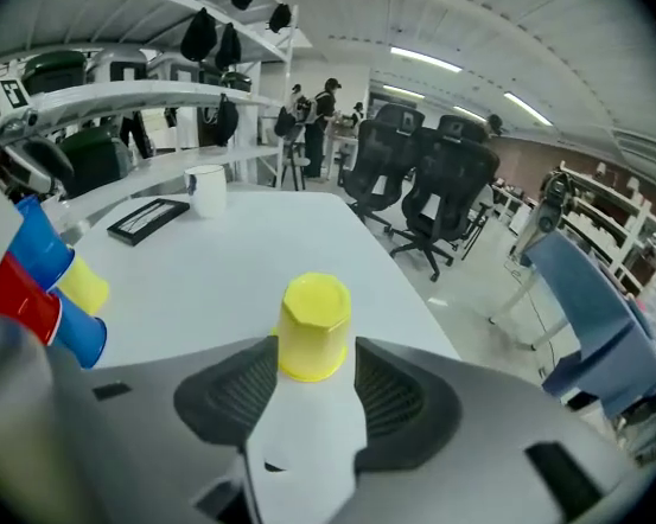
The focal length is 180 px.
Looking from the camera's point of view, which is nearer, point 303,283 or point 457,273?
point 303,283

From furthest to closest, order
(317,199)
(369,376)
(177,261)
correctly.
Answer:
(317,199)
(177,261)
(369,376)

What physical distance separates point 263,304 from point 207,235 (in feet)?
0.584

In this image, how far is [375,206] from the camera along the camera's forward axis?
143.2 cm

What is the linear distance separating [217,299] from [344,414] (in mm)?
175

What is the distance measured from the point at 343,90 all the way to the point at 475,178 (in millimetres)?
4868

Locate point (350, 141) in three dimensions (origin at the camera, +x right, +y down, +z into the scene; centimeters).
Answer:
(36.0, -181.7, 237.1)

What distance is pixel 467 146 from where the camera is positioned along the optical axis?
684 mm

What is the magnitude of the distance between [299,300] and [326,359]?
56 mm

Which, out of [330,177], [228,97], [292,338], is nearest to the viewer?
[292,338]

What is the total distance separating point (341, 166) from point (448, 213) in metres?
0.996

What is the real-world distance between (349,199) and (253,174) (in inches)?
51.27

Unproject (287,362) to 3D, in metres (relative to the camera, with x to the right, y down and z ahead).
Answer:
(-0.032, 0.083, 0.135)

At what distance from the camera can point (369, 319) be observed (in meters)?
0.202

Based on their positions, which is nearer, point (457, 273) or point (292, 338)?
point (292, 338)

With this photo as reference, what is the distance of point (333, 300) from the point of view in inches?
4.73

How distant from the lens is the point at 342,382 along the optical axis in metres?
0.146

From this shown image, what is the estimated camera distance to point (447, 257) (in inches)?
59.21

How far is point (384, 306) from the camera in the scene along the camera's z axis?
220mm

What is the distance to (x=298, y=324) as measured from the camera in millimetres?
106

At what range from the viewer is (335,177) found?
129.54 inches

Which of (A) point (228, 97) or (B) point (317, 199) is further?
(A) point (228, 97)

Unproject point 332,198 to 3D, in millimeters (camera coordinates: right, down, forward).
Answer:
(14, -171, 464)
